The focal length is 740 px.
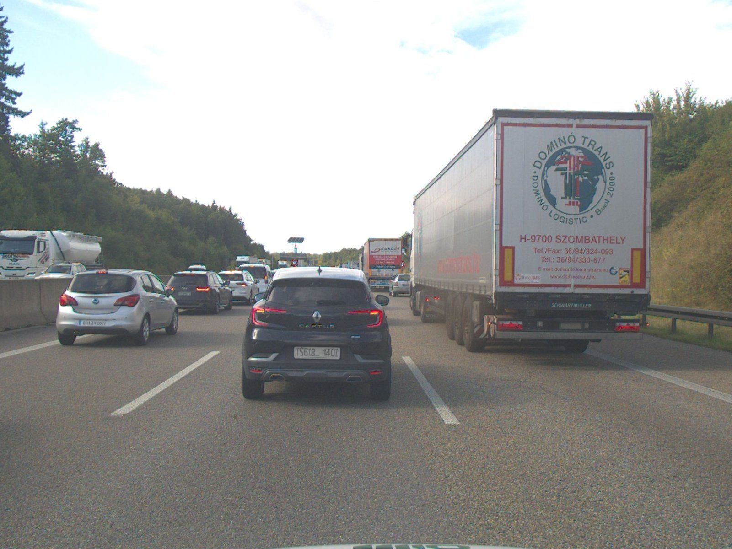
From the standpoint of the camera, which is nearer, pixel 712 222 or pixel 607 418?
pixel 607 418

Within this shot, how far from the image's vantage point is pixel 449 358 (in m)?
13.2

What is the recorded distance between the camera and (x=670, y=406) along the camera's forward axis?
8809mm

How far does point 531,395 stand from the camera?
31.2ft

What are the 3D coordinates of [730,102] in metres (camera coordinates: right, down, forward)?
(27.23, -12.25, 54.89)

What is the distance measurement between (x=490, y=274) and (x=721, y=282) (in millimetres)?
15546

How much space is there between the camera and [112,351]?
13861 millimetres

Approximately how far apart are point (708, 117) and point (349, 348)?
52859 millimetres

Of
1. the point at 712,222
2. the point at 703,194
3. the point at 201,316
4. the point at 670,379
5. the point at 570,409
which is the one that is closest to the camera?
the point at 570,409

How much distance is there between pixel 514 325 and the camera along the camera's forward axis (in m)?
11.9

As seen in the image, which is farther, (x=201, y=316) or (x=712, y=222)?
(x=712, y=222)

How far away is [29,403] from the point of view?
8.50m

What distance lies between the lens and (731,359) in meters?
13.5

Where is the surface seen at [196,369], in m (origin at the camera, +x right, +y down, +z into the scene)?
(-2.63, 1.40, 11.51)

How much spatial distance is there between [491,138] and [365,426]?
565 centimetres

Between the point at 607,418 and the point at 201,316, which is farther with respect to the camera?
the point at 201,316

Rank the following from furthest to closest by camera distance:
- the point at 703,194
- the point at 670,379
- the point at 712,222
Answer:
the point at 703,194
the point at 712,222
the point at 670,379

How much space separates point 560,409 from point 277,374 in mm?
3264

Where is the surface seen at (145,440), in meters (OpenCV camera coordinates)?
(-2.01, 1.44, 6.74)

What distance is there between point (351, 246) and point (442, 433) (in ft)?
163

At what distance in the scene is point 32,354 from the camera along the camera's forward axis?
13.2m

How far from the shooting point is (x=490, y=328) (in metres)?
12.9

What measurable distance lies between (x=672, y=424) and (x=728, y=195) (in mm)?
30618
